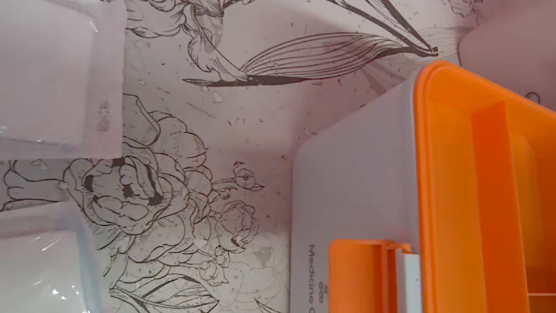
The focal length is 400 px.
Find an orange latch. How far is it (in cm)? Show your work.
Pixel: (364, 261)
Edges: (329, 295), (398, 295)
Size in pixels = 398 - 329 = 69 px
Physical size ≈ 3.0 cm
Distance from the camera = focal length · physical size / size in pixels = 400 · 3.0 / 69 = 17.4 cm
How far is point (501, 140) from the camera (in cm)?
23.7
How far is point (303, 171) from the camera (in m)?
0.277
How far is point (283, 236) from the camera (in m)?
0.282
